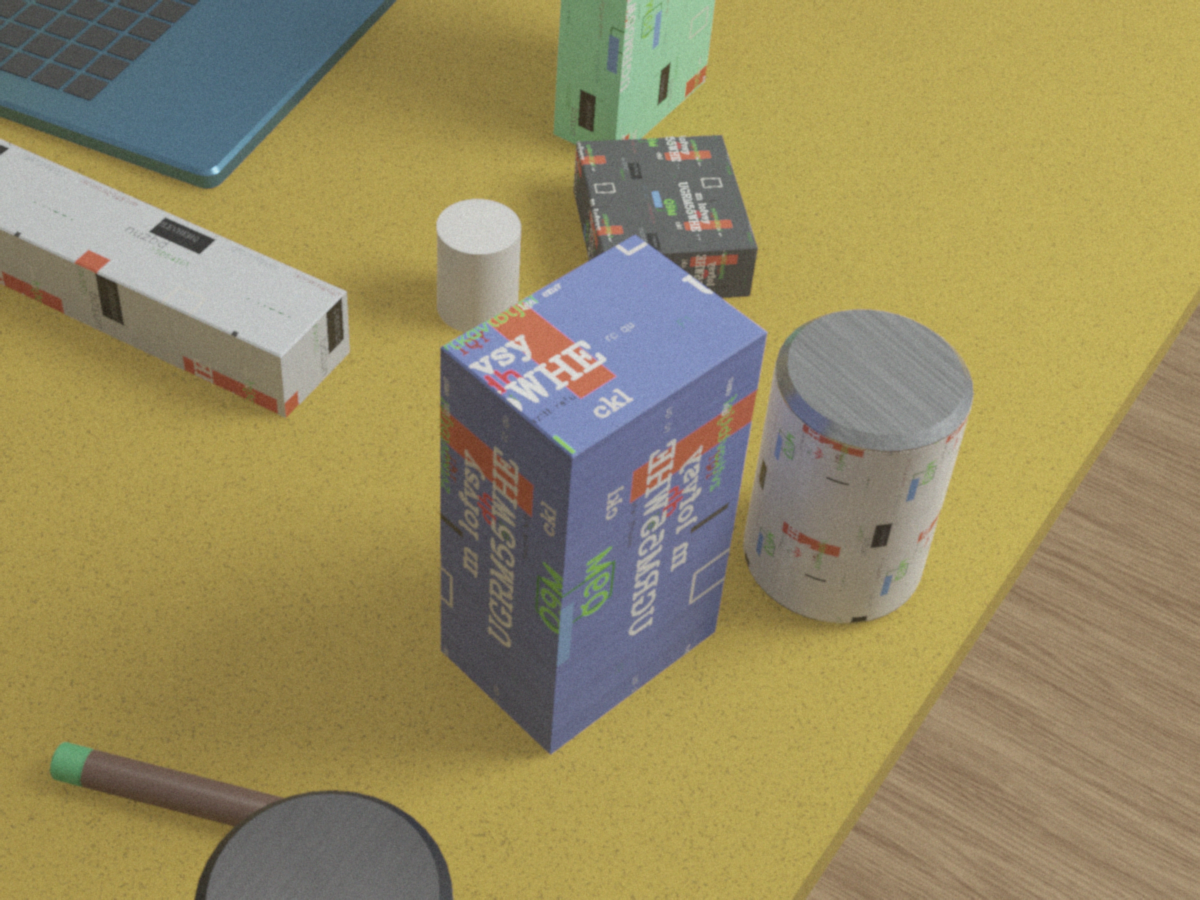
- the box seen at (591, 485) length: 7.5 in
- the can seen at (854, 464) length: 4.9 in
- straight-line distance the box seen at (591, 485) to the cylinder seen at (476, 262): 9.7 in
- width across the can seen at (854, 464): 2.8 in
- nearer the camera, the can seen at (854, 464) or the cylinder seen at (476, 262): the can
